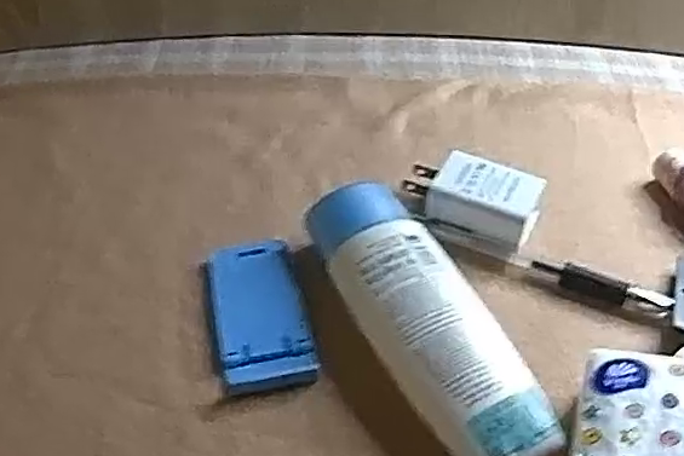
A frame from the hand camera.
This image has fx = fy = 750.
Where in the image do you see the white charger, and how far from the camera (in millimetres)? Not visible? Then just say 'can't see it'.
[483, 197], 343 millimeters
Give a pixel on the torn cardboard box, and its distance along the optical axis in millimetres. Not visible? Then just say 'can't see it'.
can't see it
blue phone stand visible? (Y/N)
Y
